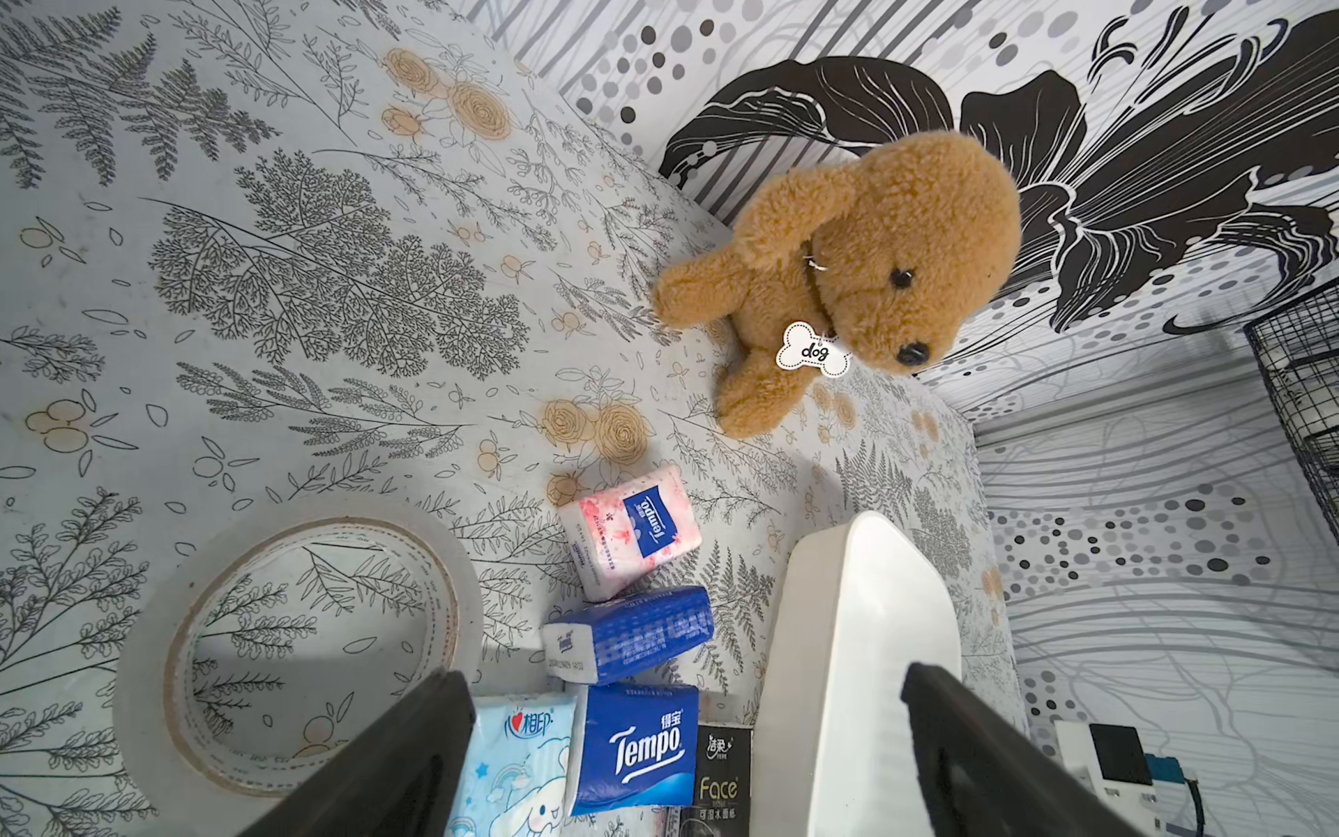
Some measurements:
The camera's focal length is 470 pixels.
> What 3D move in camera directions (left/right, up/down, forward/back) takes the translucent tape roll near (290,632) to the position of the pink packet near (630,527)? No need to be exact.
126 millimetres right; 22 millimetres up; 77 millimetres forward
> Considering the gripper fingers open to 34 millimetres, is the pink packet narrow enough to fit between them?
no
